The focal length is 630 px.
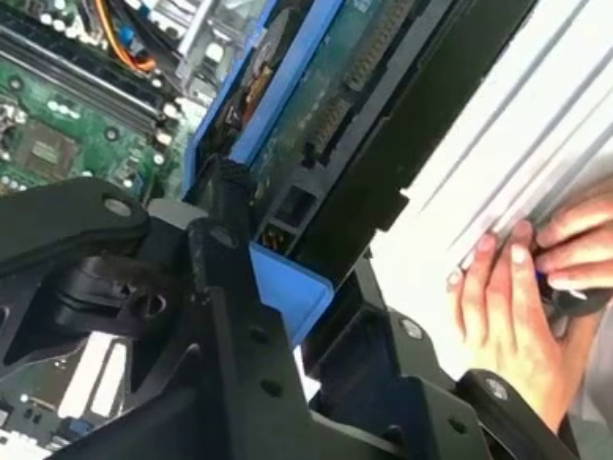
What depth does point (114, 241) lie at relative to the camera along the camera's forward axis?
0.10 metres

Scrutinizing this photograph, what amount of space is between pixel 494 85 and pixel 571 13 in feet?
0.21

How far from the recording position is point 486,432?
0.11 metres

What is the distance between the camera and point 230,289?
0.321 feet

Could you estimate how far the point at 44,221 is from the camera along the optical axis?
9.1 cm

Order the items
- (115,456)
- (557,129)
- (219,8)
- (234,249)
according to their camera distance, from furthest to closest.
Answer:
(557,129) > (219,8) > (234,249) > (115,456)

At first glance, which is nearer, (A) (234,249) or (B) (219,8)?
(A) (234,249)

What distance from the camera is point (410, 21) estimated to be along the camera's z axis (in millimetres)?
112

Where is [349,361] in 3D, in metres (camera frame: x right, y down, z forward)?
(0.009, 0.027, 0.131)

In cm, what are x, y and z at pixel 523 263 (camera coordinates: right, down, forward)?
(16.1, 2.6, 48.4)

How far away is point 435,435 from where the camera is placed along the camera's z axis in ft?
0.29

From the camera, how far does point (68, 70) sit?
415 mm

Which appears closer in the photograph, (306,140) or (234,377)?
(234,377)

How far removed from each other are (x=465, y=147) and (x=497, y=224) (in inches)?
2.90

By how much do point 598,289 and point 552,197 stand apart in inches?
3.03

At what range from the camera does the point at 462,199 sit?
50.4 centimetres

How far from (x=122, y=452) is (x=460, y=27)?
8.6cm

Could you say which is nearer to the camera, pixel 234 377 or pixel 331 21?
pixel 234 377

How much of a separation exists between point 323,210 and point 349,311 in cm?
2.5

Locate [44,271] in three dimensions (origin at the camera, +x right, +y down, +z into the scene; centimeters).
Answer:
(-3.8, 0.6, 8.8)

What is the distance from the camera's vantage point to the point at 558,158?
1.611 feet

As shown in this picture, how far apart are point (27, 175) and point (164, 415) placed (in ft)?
1.43

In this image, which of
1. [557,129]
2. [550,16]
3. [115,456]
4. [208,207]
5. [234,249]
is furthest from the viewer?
[557,129]
